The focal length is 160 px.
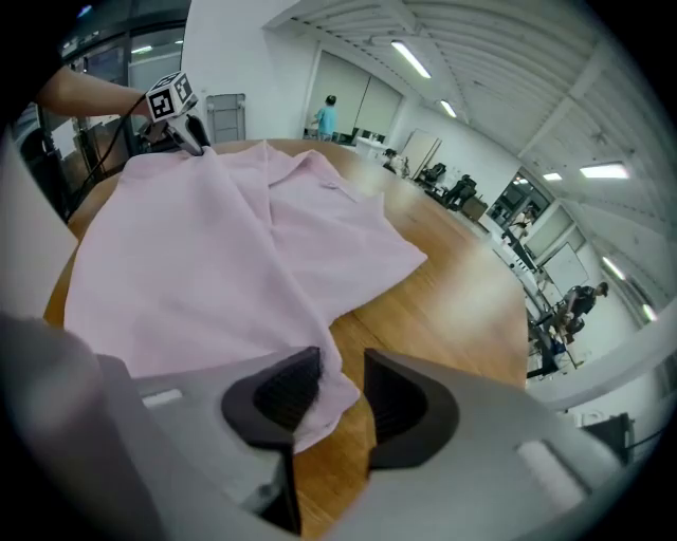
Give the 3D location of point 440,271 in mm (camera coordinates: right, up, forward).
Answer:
(157, 0, 225)

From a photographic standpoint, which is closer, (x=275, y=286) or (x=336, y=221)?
(x=275, y=286)

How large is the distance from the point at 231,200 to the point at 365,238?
0.186 m

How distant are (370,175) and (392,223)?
247mm

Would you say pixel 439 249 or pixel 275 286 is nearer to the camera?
pixel 275 286

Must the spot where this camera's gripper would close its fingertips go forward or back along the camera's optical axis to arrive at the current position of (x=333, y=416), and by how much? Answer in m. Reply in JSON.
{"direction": "back", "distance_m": 0.027}

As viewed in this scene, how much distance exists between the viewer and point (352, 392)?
9.2 cm

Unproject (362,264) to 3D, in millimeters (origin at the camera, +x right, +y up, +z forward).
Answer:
(25, 7, 179)

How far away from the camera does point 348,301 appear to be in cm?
14.4

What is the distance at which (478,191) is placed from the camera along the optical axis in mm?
4026

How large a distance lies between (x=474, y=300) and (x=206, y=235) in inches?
14.80

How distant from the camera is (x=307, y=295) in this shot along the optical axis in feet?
0.449

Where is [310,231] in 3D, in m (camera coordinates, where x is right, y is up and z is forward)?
(-0.036, 0.048, 0.189)

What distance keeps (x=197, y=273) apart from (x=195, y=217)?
9.5 cm

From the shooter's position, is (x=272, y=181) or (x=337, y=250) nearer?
(x=337, y=250)

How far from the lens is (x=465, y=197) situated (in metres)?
2.848

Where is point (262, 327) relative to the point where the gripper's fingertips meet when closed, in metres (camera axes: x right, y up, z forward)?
(-0.051, 0.011, 0.003)

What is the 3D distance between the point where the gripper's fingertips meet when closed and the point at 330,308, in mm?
35

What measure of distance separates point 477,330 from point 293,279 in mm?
247

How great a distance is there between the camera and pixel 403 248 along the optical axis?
21.7cm

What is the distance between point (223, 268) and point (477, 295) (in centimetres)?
35.3

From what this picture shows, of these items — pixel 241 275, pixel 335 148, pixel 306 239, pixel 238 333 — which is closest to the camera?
pixel 238 333

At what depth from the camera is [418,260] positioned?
0.670ft

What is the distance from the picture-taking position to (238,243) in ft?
0.486

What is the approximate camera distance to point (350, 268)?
0.558ft

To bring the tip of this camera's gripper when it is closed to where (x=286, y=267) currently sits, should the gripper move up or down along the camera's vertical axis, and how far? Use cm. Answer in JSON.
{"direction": "up", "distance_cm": 5.6}

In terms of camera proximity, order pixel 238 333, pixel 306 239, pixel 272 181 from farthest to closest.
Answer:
pixel 272 181 → pixel 306 239 → pixel 238 333
